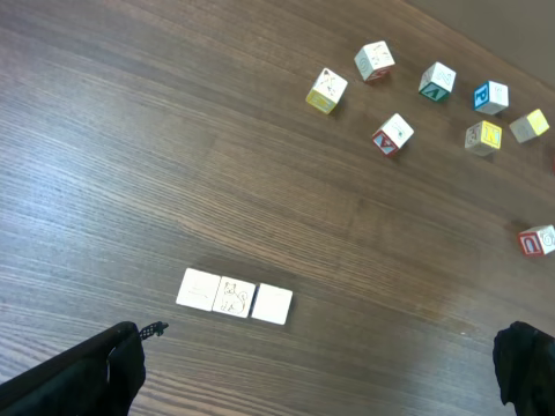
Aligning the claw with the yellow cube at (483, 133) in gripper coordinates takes 18.9 cm to the right and 4.5 cm down.
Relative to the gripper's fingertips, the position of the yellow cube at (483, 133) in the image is higher.
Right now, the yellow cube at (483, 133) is 42.4 cm from the gripper tips.
